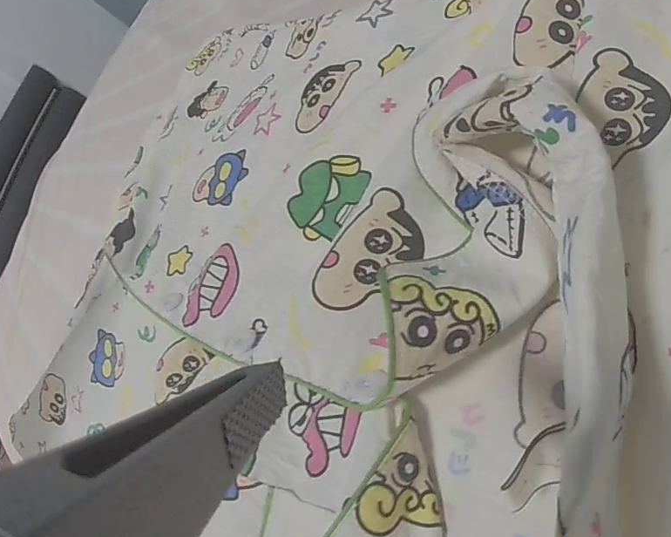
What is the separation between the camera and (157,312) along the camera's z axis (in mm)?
317

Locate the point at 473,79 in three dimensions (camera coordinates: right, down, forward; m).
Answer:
(0.052, -0.072, 0.158)

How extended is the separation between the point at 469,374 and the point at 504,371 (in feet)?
0.043

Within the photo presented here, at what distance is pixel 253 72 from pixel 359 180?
7.94 inches

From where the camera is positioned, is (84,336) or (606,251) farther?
(84,336)

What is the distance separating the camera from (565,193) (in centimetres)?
11.5

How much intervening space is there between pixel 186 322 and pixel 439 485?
0.616ft

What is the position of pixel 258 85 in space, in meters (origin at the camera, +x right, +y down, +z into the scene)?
(-0.066, -0.138, 0.342)

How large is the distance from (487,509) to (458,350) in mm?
53

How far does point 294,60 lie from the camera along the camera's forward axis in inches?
12.25

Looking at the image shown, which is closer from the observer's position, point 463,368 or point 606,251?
point 606,251

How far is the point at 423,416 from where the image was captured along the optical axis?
0.531 ft

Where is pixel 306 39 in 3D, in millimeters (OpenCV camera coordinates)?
(-29, -164, 310)

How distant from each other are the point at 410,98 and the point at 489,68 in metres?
0.047

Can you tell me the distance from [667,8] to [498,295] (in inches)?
5.22

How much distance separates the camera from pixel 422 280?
15.7cm

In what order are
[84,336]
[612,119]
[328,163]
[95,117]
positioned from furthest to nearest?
[95,117]
[84,336]
[328,163]
[612,119]

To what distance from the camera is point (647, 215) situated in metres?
0.120

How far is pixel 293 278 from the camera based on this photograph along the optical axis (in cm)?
23.3

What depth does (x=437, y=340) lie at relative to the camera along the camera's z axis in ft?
0.492

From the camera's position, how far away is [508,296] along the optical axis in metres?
0.149

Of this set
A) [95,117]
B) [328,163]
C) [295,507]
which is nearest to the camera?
[295,507]
